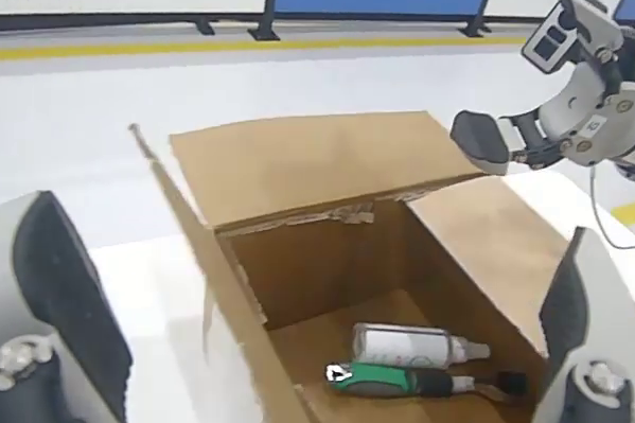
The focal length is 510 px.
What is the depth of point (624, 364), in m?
0.087
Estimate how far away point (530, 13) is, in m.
3.520
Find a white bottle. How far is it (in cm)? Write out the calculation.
Position in the image: (416, 345)
Edges: (353, 342), (490, 352)
Size in the image = √((490 - 353)² + (352 - 342)²) = 137 px
Physical size ≈ 14.2 cm
Depth = focal length · physical size / size in the image = 510 · 14.2 / 137 = 52.9 cm
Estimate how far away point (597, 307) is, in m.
0.097
